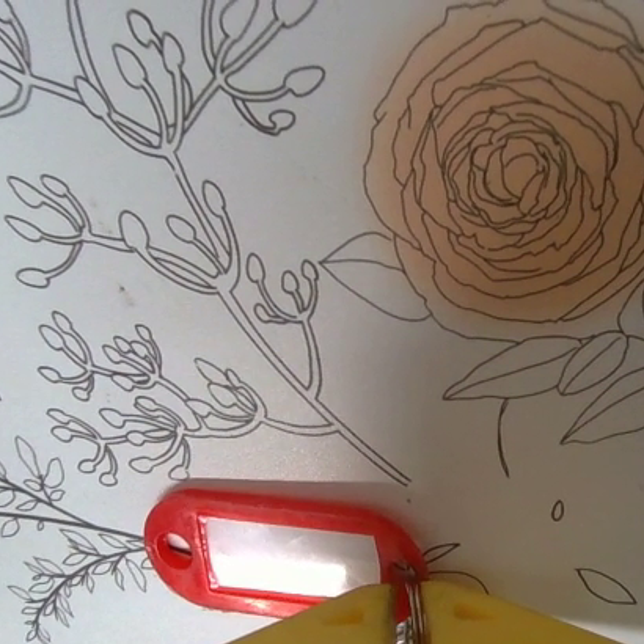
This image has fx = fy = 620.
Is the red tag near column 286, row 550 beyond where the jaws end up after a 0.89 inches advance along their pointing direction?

no

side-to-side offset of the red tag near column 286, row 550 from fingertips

left: 0.8 inches

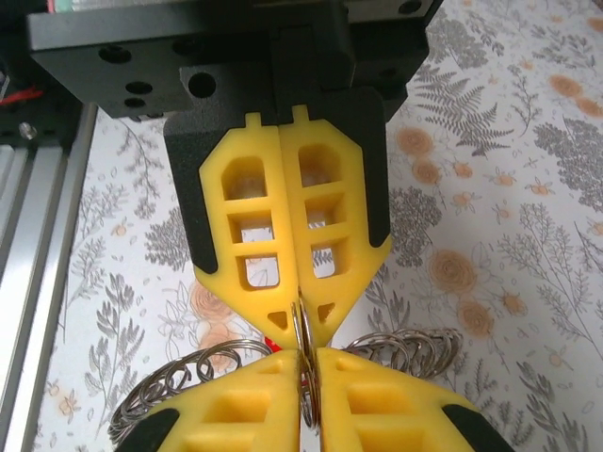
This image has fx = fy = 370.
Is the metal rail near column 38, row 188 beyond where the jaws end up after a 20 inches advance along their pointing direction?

no

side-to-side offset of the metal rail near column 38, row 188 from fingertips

left: 9.2 inches

